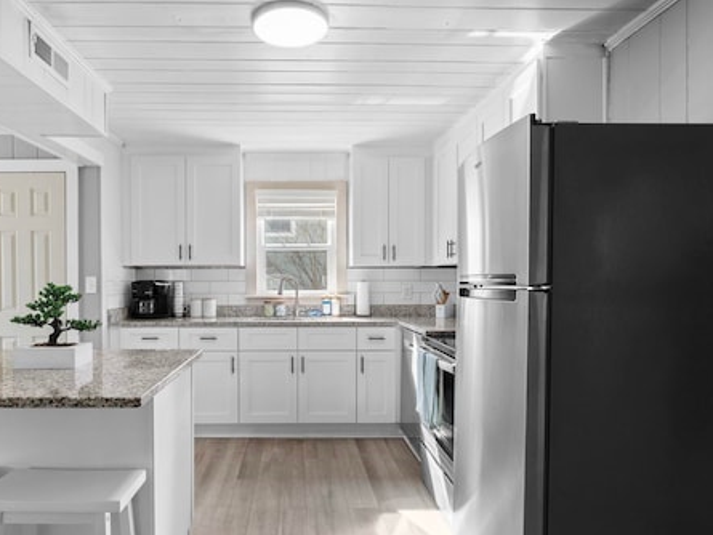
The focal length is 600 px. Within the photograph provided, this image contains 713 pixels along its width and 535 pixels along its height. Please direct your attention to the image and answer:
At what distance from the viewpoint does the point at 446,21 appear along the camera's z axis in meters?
2.56

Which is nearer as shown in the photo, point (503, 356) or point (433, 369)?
point (503, 356)

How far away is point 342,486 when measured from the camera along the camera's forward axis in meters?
3.50

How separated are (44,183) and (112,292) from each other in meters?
0.93

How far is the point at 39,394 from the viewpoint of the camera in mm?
1659

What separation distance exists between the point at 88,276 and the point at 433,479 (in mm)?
2797

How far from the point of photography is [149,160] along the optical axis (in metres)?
4.76

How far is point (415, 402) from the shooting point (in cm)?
394

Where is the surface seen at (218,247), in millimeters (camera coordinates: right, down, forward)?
(-1129, -162, 4814)

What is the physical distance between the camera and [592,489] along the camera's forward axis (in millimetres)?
1808

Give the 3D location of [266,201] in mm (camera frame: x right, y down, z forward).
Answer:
(-786, -576, 5176)

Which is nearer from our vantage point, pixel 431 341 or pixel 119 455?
pixel 119 455

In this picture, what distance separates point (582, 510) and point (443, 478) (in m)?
1.32

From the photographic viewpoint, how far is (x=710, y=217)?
1.85 m

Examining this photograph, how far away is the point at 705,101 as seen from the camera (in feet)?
7.18

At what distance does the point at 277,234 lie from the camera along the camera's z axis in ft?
17.0

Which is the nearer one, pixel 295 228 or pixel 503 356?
pixel 503 356

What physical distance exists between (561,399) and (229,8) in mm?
1885

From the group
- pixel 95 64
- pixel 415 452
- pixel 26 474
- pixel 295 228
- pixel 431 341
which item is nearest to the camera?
pixel 26 474

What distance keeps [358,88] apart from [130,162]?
225 centimetres

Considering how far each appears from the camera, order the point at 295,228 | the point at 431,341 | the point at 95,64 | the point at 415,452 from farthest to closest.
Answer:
the point at 295,228 → the point at 415,452 → the point at 431,341 → the point at 95,64

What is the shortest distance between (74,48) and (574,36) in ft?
7.36

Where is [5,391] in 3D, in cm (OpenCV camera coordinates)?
(-104, 37, 169)
